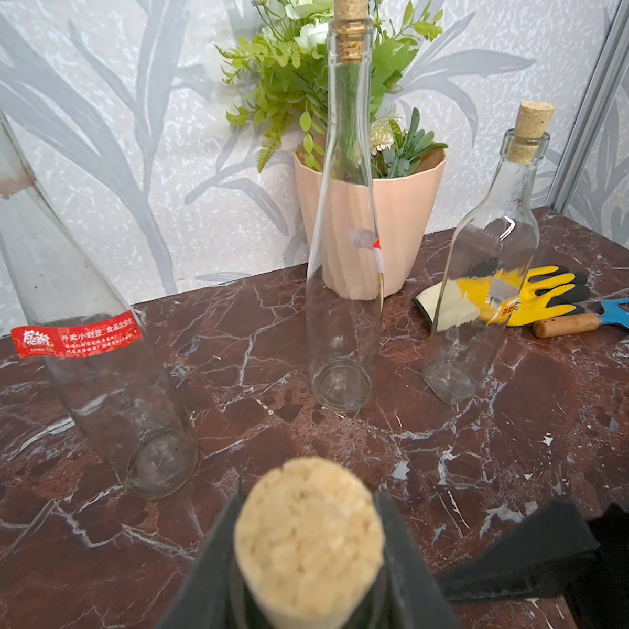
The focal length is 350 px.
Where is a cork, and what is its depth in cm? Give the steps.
Position in the image: (308, 533)
Edges: (234, 543), (383, 543)
Apparent span = 383 - 234 = 149 px
Actual span ≈ 2.7 cm
Distance = focal length × actual span / apparent span = 350 × 2.7 / 149 = 6.3 cm
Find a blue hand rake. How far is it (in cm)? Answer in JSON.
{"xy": [584, 322], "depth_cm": 45.9}
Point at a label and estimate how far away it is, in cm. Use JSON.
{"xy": [80, 342], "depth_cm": 22.1}
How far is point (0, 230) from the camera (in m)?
0.187
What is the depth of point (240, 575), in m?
0.072
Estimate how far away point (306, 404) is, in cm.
40.4
